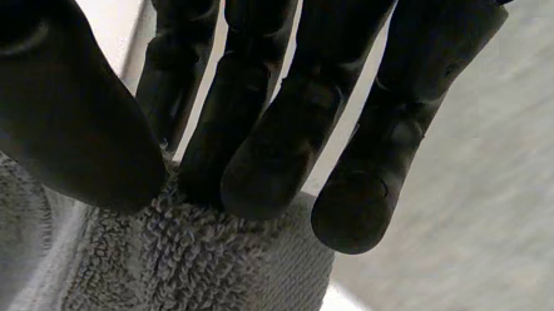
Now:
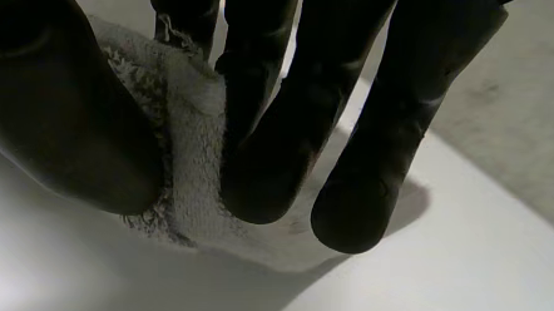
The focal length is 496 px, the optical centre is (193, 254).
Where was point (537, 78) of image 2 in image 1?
[496, 308]
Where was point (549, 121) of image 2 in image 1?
out of view
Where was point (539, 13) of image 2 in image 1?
[487, 255]
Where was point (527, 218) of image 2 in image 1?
out of view
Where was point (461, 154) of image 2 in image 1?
out of view
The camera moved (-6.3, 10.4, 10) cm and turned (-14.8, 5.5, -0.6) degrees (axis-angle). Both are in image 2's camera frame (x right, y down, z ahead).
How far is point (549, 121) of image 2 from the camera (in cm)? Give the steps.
Match in image 1: out of view, so can't triangulate
Depth by eye ~ 54.5 cm
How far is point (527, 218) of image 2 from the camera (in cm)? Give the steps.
Match in image 1: out of view, so can't triangulate
Depth by eye ~ 54.2 cm
